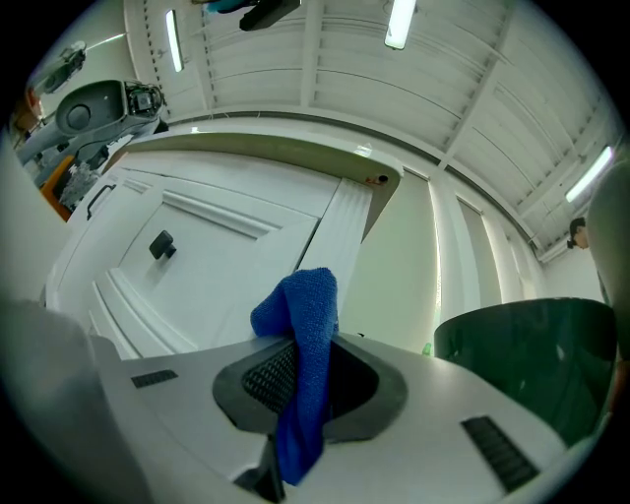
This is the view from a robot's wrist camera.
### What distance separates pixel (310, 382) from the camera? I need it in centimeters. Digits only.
7.7

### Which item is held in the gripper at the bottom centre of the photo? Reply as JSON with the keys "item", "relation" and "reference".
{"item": "blue cloth", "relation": "in", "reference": "gripper"}

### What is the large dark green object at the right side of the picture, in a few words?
A dark green bin or tub

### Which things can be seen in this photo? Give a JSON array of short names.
["cloth", "gripper", "white cabinet", "cabinet knob", "countertop", "ceiling lights", "green container", "robot arm", "person"]

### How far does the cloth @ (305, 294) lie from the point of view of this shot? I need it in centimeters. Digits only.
8.7

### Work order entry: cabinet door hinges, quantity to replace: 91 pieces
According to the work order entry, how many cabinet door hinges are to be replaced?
The work order calls for 91 pieces to be replaced.

